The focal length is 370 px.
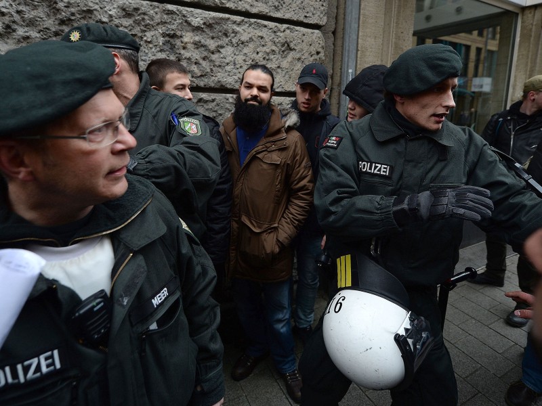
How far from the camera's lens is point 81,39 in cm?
187

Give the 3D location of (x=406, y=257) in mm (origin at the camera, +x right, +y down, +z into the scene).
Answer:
(668, 270, 1820)

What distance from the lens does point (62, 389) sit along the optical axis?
2.99ft

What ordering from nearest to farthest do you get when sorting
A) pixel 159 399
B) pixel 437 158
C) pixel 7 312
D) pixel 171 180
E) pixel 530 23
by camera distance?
1. pixel 7 312
2. pixel 159 399
3. pixel 171 180
4. pixel 437 158
5. pixel 530 23

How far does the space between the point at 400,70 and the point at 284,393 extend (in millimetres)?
2227

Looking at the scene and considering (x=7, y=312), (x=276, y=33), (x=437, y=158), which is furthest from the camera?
(x=276, y=33)

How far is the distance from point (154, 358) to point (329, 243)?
118cm

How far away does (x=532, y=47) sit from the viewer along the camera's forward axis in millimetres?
5441

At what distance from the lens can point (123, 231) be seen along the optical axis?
1.05m

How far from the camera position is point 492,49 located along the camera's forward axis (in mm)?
5738

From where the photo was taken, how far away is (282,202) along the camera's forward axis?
2.57 m

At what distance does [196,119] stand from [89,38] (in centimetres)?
65

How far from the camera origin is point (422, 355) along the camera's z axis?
5.34ft

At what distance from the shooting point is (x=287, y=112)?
270 centimetres

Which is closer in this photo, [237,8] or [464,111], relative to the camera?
[237,8]

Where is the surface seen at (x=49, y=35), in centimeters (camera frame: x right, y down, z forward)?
(-143, -108, 238)

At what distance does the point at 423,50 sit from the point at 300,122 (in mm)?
1282

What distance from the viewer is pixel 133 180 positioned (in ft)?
3.95

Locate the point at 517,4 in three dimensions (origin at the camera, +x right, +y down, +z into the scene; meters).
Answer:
(3.52, -2.84, 5.27)

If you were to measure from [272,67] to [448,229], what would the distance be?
7.23ft

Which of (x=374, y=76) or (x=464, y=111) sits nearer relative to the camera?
(x=374, y=76)

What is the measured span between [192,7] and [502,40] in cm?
509

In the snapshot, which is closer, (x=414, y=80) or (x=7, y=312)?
(x=7, y=312)
